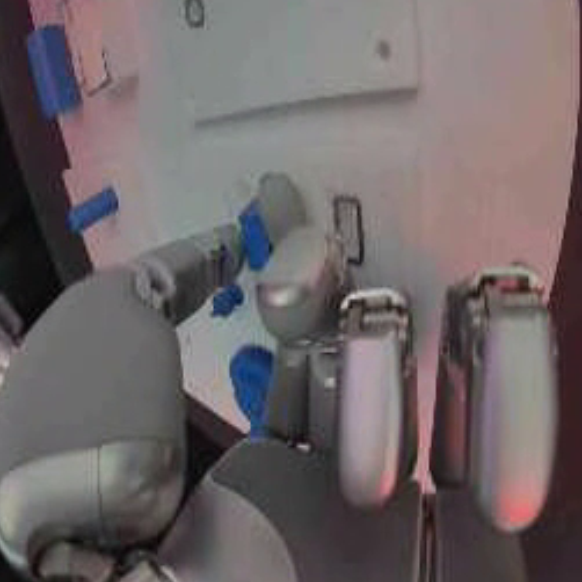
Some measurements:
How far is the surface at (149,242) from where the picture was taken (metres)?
0.202 metres.
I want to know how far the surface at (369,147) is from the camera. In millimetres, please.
109 millimetres.
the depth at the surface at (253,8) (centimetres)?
9.8 centimetres.
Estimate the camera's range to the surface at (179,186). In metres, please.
0.164 metres.
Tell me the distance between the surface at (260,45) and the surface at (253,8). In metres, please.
0.012 metres.
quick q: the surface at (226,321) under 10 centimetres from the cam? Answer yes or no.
No.
